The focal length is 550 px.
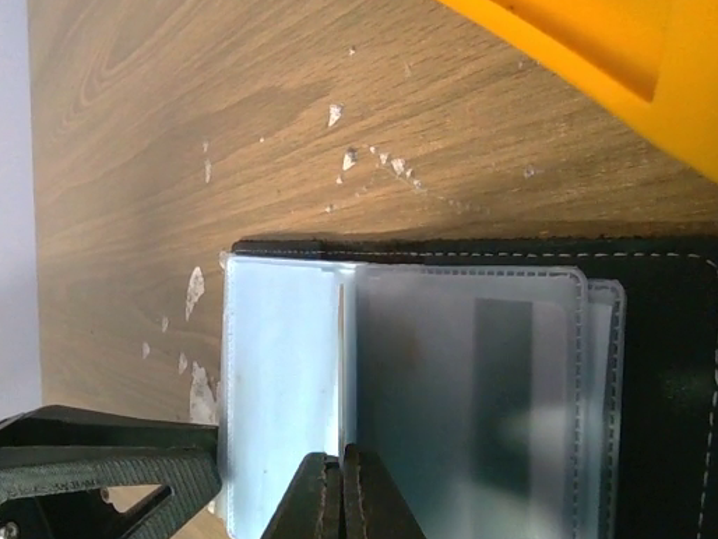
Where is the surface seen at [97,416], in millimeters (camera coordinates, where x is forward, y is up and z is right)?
(198, -55, -98)

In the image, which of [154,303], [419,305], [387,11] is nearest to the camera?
[419,305]

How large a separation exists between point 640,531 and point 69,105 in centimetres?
45.6

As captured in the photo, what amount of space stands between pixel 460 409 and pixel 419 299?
23 millimetres

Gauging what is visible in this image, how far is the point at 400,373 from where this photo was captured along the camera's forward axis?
115 millimetres

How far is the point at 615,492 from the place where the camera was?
8.2 centimetres

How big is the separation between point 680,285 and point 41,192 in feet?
1.876

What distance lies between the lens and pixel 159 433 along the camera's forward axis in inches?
7.53

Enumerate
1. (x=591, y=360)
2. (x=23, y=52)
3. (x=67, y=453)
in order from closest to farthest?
(x=591, y=360), (x=67, y=453), (x=23, y=52)

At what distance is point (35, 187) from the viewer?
542 millimetres

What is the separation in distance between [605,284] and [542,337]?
0.013 m

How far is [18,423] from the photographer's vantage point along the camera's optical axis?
7.53 inches

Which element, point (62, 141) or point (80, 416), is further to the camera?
point (62, 141)

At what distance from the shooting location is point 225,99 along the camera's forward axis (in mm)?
207

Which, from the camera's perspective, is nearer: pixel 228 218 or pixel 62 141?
pixel 228 218

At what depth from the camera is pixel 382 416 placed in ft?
0.390

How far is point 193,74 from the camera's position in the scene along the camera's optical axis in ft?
0.756

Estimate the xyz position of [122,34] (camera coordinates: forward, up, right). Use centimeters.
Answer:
(30.6, 13.2, -13.3)

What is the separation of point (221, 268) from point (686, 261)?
0.540 feet

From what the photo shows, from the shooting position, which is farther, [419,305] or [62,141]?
[62,141]

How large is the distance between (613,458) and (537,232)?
4.3 centimetres

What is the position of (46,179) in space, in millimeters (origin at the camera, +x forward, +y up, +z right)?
(494, 83, -287)

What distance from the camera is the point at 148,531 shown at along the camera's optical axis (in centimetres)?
16.7
